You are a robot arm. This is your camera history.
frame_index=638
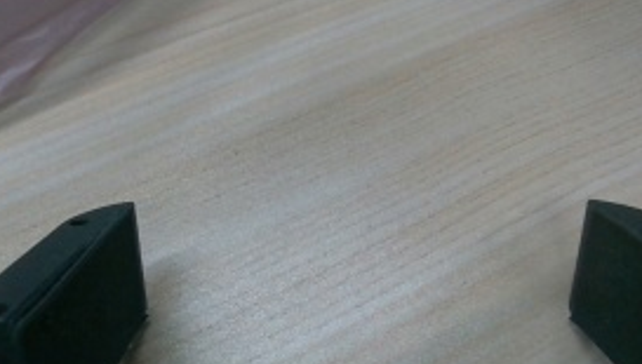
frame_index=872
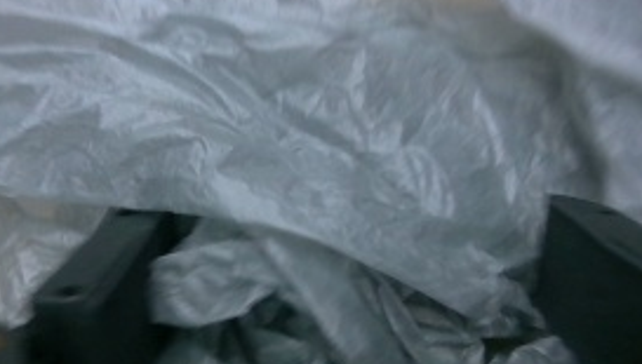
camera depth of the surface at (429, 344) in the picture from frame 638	10 cm
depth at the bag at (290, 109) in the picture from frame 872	10 cm
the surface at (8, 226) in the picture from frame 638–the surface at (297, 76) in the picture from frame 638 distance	8 cm
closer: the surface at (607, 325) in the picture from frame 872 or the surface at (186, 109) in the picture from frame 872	the surface at (607, 325) in the picture from frame 872
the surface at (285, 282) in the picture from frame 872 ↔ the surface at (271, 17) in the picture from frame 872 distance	6 cm
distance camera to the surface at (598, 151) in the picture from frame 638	12 cm
